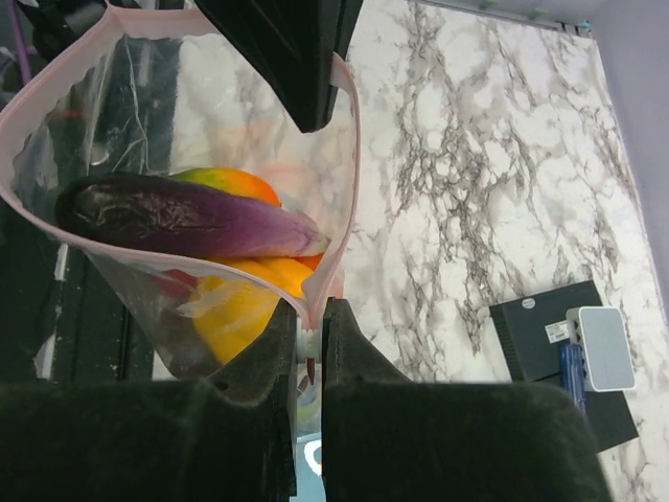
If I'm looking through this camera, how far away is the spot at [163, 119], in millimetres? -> 492
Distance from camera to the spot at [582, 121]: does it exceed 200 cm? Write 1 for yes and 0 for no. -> 0
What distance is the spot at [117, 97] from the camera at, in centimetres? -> 46.7
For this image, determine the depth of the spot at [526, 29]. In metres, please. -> 0.700
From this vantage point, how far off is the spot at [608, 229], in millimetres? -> 627
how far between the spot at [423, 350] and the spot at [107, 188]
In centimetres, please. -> 40.3
